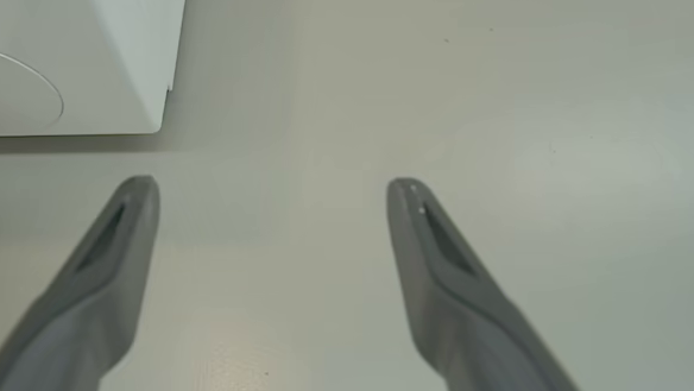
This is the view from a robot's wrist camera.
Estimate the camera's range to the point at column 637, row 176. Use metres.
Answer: 0.426 metres
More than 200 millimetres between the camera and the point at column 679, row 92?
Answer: yes
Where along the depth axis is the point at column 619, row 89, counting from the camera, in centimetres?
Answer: 45.8 centimetres
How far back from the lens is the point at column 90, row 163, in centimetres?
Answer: 40.2 centimetres
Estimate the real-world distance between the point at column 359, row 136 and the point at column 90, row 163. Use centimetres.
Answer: 19.7 centimetres
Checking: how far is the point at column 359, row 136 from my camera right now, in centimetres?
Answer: 42.6 centimetres
